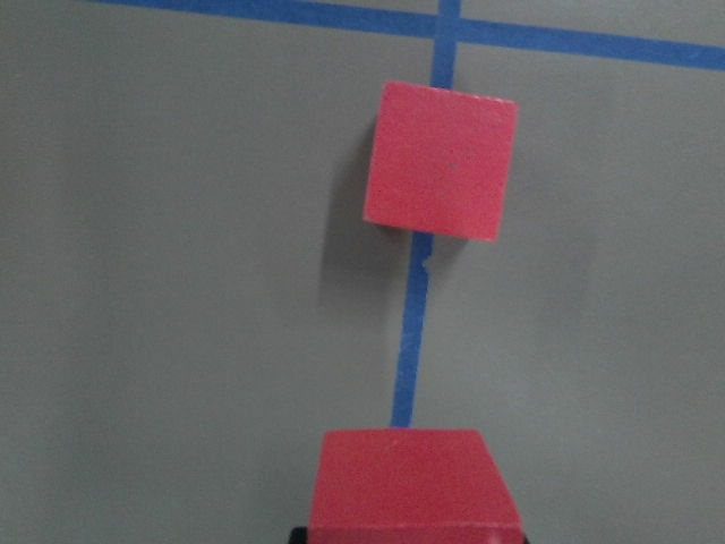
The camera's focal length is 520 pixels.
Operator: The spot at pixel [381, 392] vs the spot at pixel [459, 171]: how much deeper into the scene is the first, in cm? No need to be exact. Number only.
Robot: 6
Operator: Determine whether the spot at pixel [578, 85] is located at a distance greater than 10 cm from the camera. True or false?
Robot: true
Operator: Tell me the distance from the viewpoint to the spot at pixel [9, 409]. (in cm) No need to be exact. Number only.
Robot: 26
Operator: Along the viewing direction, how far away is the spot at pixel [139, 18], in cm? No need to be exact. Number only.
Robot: 24
